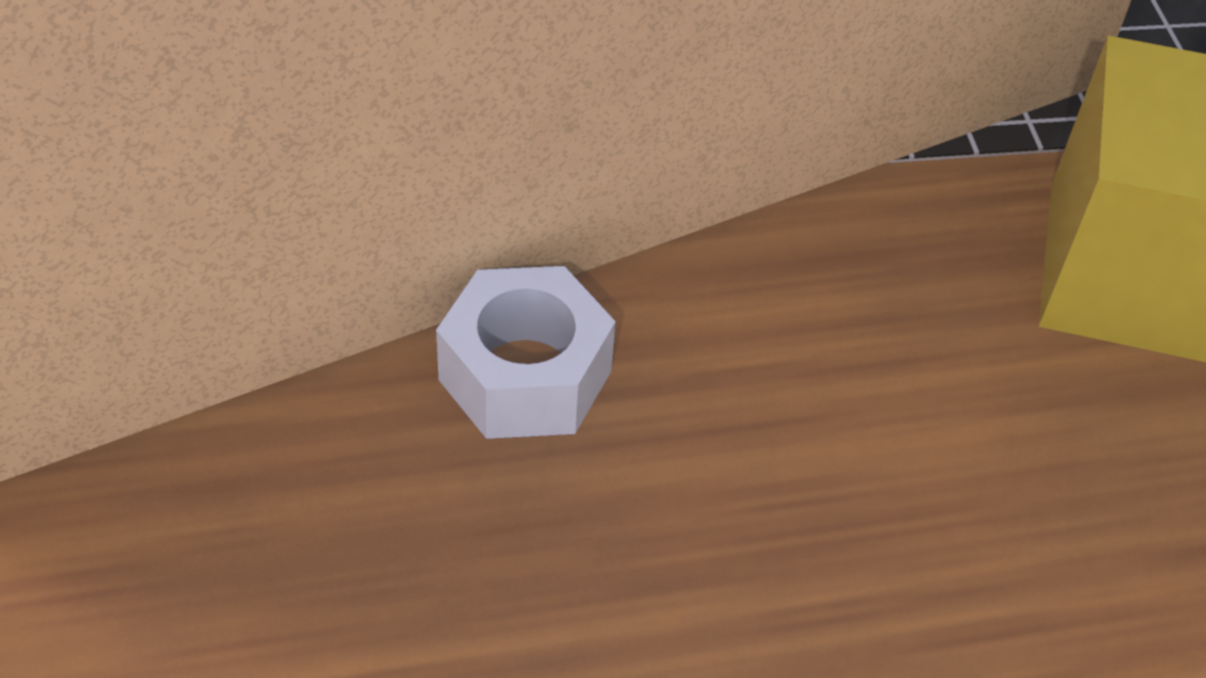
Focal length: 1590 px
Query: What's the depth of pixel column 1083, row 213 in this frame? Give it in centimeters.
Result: Roughly 33.1 centimetres
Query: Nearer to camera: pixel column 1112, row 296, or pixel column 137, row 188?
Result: Pixel column 137, row 188
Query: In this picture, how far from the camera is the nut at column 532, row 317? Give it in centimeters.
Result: Roughly 34.1 centimetres
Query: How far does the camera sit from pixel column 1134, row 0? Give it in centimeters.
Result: Roughly 43.1 centimetres
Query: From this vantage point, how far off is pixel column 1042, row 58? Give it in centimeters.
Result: Roughly 38.6 centimetres
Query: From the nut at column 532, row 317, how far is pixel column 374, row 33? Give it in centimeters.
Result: Roughly 8.3 centimetres
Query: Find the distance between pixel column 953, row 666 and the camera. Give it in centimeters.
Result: Roughly 30.1 centimetres
